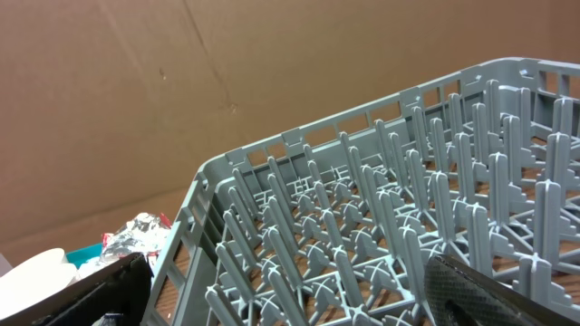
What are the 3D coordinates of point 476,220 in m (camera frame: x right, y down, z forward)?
(0.136, 0.042, 0.210)

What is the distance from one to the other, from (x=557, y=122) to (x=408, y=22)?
0.946 feet

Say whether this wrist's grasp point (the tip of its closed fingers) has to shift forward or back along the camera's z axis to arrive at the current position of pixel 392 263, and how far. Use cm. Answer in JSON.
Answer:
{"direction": "forward", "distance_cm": 18.8}

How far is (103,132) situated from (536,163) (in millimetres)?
739

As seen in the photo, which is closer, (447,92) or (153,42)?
(447,92)

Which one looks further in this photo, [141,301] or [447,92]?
[447,92]

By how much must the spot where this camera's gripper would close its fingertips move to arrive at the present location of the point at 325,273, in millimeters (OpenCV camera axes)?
(41, 83, 215)

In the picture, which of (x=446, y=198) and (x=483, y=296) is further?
(x=446, y=198)

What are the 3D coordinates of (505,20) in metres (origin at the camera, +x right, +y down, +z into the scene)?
(0.386, -0.251, 0.516)

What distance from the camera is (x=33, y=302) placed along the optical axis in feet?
1.41

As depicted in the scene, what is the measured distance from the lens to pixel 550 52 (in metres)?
0.54

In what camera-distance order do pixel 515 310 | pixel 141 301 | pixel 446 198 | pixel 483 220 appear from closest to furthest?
pixel 515 310
pixel 141 301
pixel 483 220
pixel 446 198

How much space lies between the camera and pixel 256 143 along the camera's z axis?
45.7 centimetres

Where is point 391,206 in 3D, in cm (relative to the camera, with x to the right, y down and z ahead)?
(9.9, 4.2, 28.1)

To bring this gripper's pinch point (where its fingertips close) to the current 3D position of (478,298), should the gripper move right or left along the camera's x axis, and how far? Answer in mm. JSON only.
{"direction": "right", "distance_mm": 46}

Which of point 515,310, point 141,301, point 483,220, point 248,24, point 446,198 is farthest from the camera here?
point 248,24

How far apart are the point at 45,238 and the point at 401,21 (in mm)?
962

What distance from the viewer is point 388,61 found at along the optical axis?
547mm

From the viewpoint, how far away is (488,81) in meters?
0.40

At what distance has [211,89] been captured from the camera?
22.69 inches

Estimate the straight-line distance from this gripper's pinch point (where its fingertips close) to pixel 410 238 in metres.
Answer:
0.15

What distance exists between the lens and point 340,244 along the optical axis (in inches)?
12.36

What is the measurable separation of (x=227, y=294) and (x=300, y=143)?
0.24m

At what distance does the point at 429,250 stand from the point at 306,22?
16.87 inches

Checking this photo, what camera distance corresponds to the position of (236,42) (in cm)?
53.9

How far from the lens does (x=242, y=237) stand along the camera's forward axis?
33.5 cm

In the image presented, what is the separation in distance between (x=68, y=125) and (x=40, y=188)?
19.4cm
